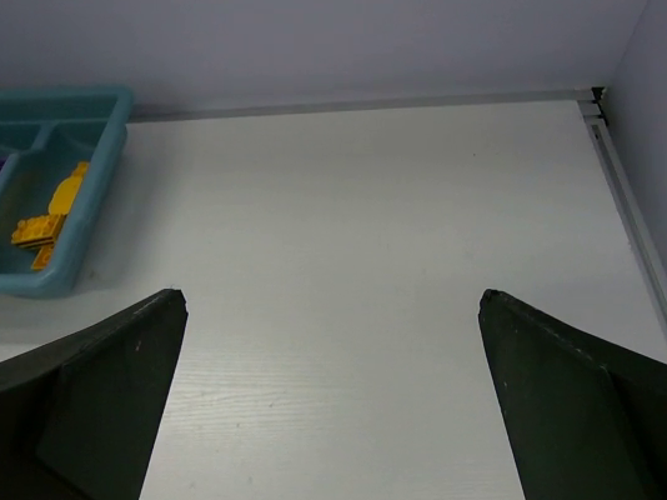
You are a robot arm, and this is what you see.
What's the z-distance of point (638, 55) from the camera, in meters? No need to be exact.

0.59 meters

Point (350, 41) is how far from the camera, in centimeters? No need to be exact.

63 centimeters

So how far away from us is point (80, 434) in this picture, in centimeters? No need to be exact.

9 centimeters

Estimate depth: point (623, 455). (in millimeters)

76 millimeters

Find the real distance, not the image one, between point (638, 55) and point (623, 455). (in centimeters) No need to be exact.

67 centimeters

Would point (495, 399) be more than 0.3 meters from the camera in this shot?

yep

